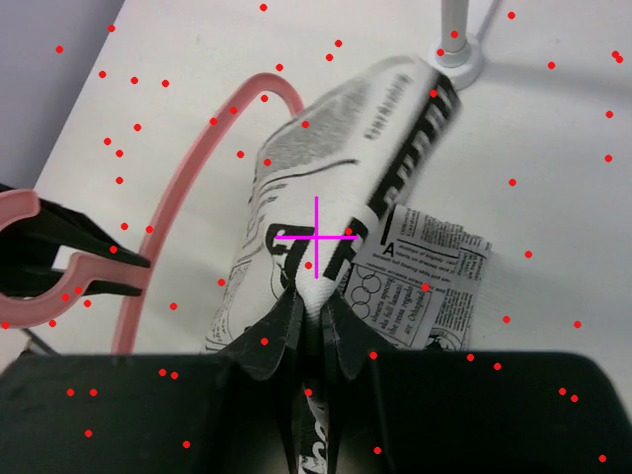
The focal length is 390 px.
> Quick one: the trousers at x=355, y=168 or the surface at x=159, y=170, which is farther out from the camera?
The surface at x=159, y=170.
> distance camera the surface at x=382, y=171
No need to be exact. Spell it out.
Five inches.
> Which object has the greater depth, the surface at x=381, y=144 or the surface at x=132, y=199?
The surface at x=132, y=199.
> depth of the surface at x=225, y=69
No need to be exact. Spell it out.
Twenty-two inches.
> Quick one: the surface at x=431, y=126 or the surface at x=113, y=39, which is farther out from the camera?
The surface at x=113, y=39.
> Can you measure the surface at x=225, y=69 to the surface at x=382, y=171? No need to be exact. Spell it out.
Twenty inches.
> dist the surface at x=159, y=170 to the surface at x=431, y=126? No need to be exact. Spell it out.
Twenty inches.
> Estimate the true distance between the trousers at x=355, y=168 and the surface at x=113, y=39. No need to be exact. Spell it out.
Twenty-eight inches.
